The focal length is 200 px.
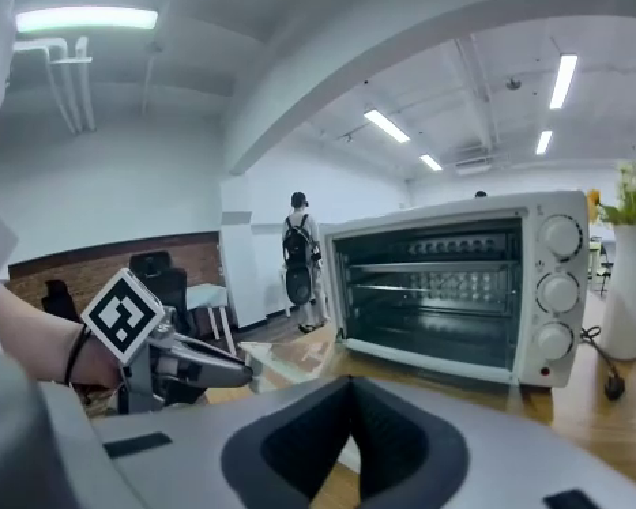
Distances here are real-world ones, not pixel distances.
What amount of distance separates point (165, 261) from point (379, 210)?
442.9 centimetres

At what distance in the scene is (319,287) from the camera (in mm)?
2436

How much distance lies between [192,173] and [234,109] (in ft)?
3.154

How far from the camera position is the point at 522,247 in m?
0.174

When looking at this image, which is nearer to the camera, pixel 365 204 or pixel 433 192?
pixel 365 204

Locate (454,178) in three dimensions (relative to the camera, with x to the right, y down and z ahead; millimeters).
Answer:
(3611, -2165, 4699)

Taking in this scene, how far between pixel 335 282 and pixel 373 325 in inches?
5.71

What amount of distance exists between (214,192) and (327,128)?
7.495ft

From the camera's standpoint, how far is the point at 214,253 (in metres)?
2.772

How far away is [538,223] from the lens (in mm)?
146

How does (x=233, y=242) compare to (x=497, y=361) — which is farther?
(x=233, y=242)

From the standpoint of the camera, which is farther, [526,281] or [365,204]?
[365,204]

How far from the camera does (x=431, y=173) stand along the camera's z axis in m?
5.170

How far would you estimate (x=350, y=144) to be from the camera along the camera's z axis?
414.5 cm

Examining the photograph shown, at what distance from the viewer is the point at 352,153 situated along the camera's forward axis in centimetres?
427.5

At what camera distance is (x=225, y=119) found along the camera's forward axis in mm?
2551

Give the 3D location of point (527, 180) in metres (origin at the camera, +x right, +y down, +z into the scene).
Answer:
(4.926, -1.987, 3.304)
